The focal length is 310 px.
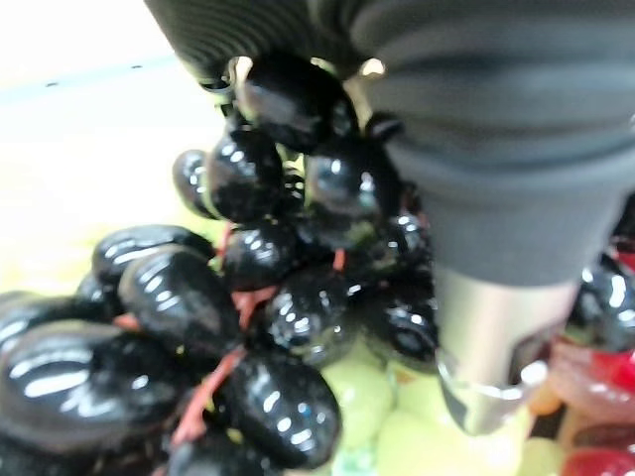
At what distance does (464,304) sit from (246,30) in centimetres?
7.2

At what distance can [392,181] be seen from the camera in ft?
0.227

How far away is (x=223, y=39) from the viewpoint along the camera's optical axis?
70 millimetres

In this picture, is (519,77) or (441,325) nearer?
(519,77)

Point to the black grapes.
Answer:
[199,326]

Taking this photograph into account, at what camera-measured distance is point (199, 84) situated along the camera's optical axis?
0.090 metres

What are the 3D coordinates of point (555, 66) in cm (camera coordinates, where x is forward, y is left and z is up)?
(3.6, -2.7, 2.2)

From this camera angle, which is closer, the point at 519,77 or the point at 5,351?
the point at 519,77

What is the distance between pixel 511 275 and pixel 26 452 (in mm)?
107

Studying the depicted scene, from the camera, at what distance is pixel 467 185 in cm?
4.8

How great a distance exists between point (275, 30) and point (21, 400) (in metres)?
0.094

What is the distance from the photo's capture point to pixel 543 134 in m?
0.041

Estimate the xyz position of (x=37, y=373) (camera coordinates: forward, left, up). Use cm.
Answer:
(6.7, 6.2, -2.5)

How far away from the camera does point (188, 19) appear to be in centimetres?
6.4

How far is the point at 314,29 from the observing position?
0.200 feet

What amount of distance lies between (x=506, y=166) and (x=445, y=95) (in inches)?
0.52

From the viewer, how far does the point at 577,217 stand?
0.152 feet

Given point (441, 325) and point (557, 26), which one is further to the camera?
point (441, 325)
